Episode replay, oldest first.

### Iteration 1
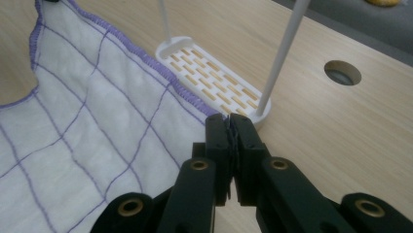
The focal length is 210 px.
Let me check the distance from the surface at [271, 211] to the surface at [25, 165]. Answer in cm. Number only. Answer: 25.2
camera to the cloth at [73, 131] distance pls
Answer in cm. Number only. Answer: 23.5

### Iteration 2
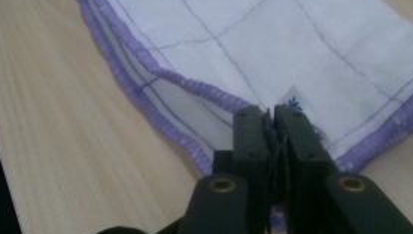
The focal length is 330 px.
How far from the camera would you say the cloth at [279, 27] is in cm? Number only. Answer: 16.0

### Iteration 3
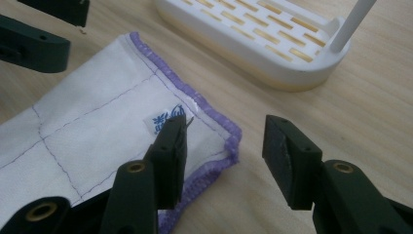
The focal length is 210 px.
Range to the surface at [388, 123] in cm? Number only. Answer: 13.7
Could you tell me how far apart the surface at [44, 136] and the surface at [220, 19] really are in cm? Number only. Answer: 15.4
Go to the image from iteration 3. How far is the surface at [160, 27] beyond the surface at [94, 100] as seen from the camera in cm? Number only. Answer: 4.4
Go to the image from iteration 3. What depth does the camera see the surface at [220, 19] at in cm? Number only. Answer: 16.8
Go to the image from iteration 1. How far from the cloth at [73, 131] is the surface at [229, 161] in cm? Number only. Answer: 21.8
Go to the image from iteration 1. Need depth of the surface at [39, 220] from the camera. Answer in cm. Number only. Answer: 18.6
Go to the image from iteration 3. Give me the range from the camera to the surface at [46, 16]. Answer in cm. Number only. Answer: 20.1
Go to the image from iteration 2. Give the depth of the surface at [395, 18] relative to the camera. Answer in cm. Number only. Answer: 14.3
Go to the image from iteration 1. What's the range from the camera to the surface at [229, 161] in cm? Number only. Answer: 8.5
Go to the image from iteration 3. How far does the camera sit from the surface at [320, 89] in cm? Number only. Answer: 15.1
